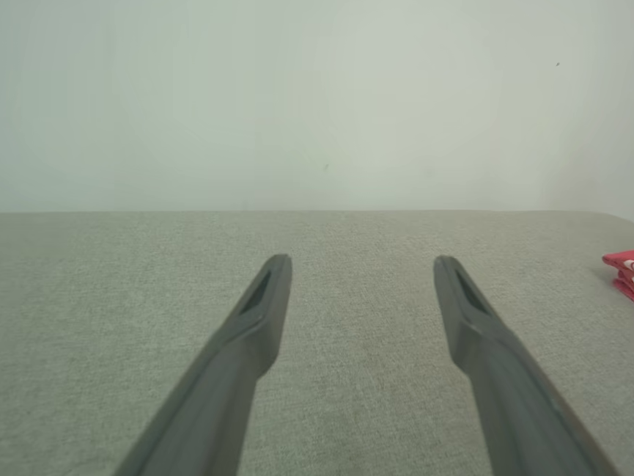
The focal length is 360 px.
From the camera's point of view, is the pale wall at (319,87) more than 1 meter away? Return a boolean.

False

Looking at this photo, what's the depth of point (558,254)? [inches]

Point (558,254) sits about 13.9 inches away.

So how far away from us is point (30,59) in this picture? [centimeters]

I'd say 40.0 centimeters.

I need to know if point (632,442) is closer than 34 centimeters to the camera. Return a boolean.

True

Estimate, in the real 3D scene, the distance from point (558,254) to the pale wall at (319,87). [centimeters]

I get 36.1 centimeters.

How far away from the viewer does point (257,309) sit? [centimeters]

8.5 centimeters from the camera.

